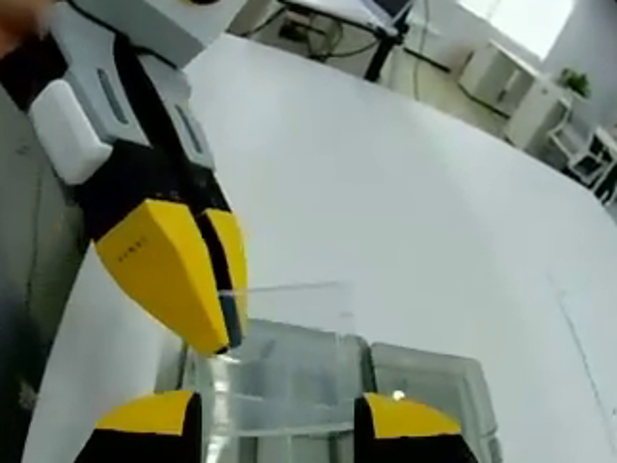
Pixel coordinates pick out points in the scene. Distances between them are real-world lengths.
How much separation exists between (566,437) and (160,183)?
0.44 m

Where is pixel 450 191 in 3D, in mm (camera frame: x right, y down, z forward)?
(212, -58, 572)

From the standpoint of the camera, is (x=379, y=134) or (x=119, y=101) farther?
(x=379, y=134)

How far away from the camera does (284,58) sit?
27.69 inches

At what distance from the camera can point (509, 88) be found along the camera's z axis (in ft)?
13.67

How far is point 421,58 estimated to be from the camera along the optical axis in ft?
14.89

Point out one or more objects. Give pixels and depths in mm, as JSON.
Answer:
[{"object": "box", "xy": [431, 389], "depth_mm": 273}]

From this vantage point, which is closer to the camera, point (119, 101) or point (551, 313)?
point (119, 101)

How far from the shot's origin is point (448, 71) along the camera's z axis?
463.9 cm

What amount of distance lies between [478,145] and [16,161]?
0.81 meters

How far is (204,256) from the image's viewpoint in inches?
4.82

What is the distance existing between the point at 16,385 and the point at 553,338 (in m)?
0.56

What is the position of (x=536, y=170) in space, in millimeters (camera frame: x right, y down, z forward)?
(567, -145, 878)

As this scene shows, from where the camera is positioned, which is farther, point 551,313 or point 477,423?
point 551,313

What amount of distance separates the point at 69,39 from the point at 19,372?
248mm

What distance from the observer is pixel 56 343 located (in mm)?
212

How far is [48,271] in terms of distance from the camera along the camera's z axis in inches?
10.46

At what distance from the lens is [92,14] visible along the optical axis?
0.12 meters
